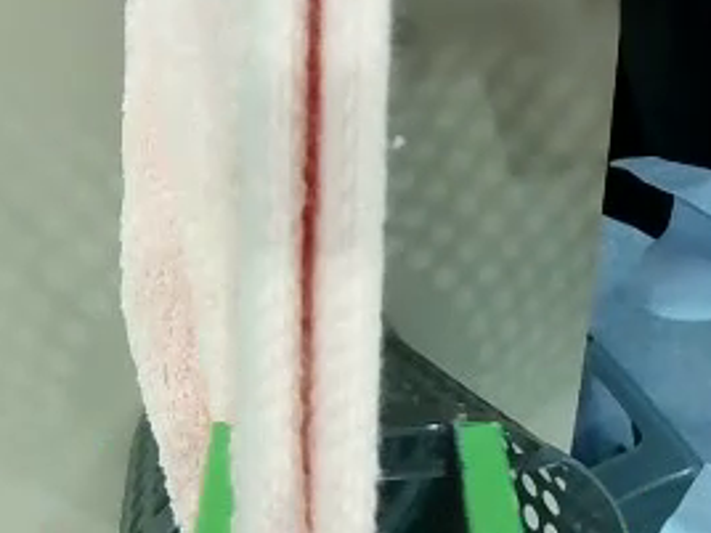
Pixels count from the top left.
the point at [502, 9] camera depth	516 mm.
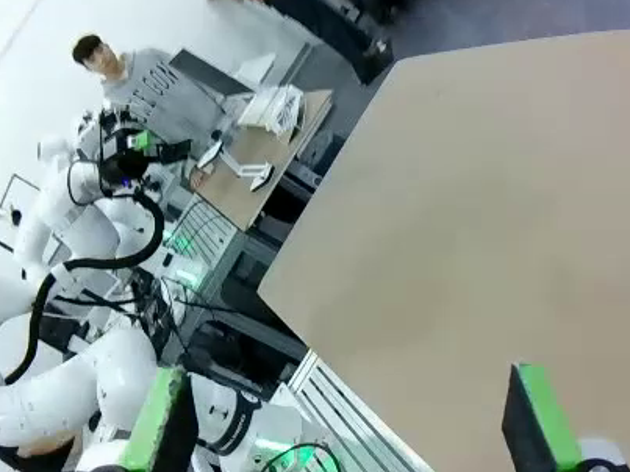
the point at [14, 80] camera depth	3868 mm.
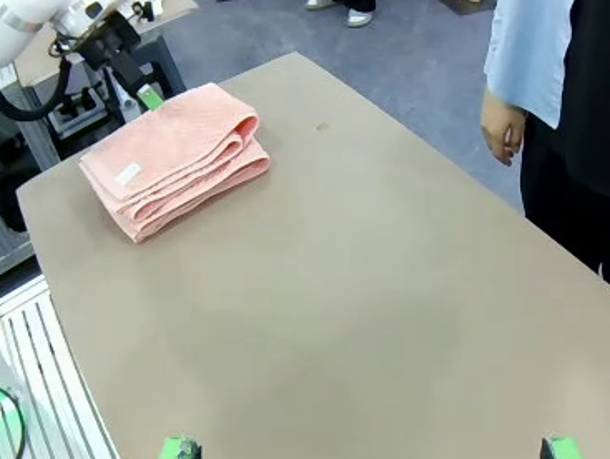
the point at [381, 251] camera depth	766 mm.
